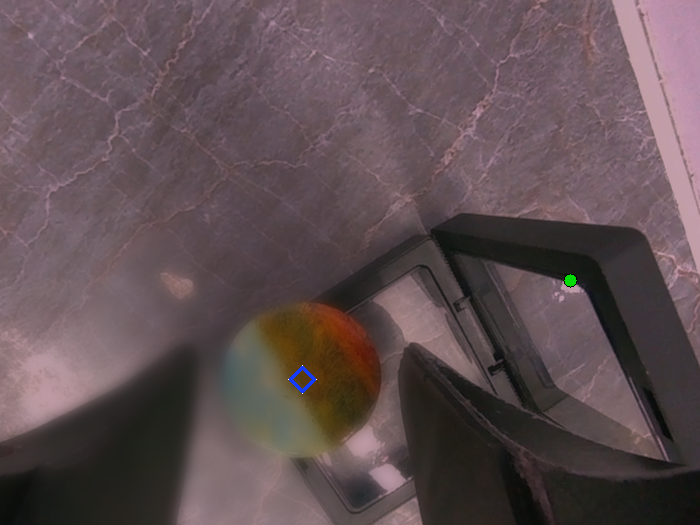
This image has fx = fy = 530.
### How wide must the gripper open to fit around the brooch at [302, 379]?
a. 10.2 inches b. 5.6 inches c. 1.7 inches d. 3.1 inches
c.

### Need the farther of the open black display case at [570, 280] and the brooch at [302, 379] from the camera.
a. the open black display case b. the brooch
b.

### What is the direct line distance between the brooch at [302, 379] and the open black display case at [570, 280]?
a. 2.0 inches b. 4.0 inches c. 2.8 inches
c.

